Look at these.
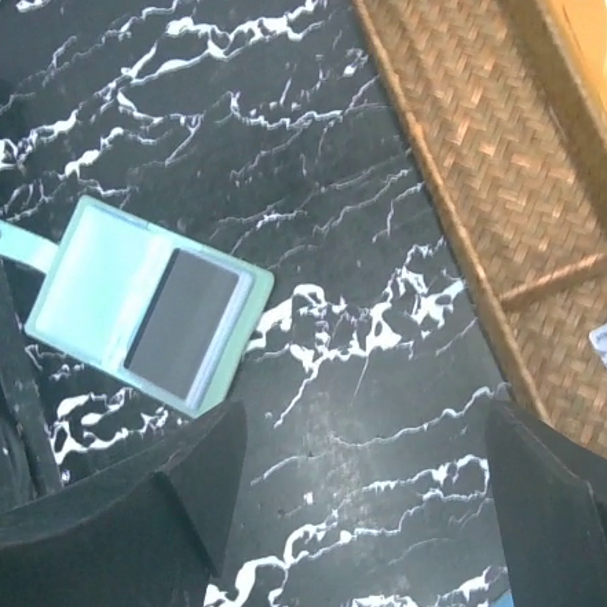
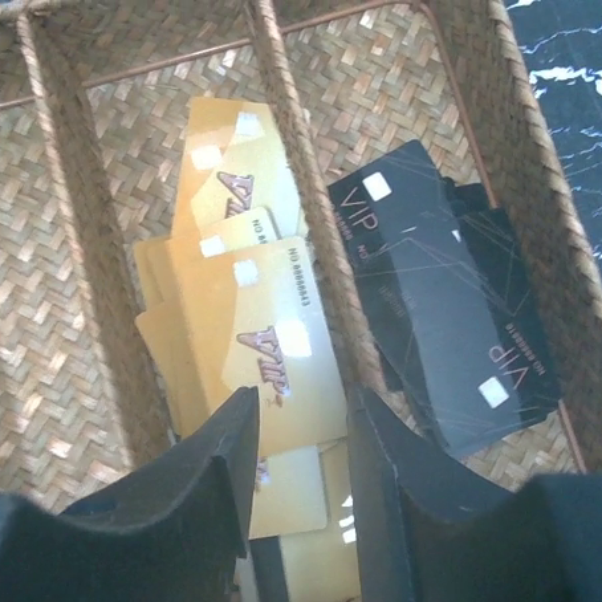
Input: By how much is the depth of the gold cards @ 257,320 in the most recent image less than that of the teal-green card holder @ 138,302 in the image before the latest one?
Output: 15.0 cm.
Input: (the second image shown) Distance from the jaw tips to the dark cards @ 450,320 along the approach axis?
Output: 7.3 cm.
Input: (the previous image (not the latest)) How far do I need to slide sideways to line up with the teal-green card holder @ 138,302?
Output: Left: 14.3 cm.
